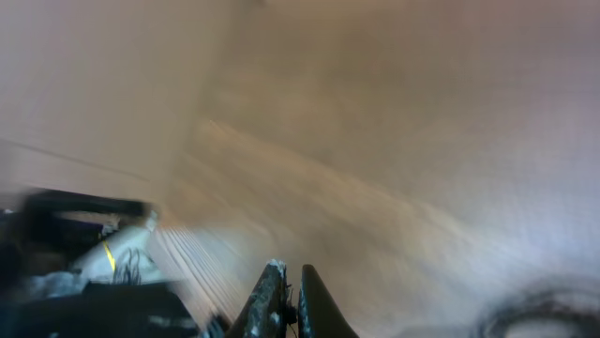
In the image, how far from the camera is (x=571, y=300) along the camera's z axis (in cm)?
32.5

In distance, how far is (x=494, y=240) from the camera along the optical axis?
383mm

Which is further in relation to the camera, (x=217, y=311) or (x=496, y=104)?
(x=217, y=311)

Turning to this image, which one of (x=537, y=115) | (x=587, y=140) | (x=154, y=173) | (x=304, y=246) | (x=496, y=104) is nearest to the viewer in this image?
(x=587, y=140)

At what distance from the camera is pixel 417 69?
526mm

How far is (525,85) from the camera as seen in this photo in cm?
41.4

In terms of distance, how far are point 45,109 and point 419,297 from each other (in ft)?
2.714

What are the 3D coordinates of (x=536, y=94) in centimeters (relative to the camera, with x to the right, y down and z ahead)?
(32.1, -9.7, 40.3)

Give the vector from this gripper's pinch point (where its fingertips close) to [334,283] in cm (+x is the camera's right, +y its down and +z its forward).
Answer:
(6.1, 15.6, 40.6)

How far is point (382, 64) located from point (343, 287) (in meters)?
0.408

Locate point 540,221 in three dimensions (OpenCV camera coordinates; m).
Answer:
(0.291, 0.065, 0.361)

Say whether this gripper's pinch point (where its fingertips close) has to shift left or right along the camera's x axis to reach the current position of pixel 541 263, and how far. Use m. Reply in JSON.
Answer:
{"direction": "right", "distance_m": 0.283}

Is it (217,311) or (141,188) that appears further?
(141,188)

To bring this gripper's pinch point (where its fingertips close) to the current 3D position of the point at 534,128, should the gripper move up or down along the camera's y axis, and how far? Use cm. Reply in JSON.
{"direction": "up", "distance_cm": 8.6}

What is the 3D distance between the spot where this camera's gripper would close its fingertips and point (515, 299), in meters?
0.383

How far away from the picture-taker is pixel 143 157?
2.782 feet

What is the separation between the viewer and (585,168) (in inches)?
13.77

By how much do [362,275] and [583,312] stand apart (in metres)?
0.255

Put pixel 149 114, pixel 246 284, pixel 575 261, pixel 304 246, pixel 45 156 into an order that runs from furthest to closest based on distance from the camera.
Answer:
pixel 149 114
pixel 45 156
pixel 246 284
pixel 304 246
pixel 575 261

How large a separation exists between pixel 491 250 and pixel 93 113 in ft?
2.792

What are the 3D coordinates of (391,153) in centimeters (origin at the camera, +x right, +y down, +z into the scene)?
(15.8, -2.3, 50.9)

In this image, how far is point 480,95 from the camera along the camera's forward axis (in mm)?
448

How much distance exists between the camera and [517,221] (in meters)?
0.374

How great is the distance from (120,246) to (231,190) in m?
0.497

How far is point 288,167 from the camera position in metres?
0.648

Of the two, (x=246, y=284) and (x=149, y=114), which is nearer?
(x=246, y=284)

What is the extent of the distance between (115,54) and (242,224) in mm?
513
